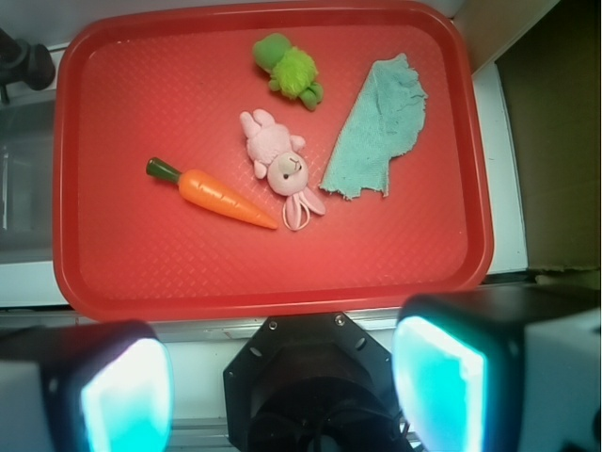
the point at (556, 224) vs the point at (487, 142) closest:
The point at (556, 224)
